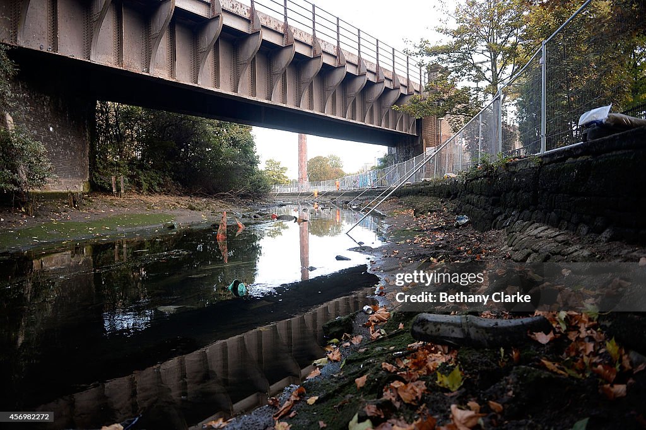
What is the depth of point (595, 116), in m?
4.23
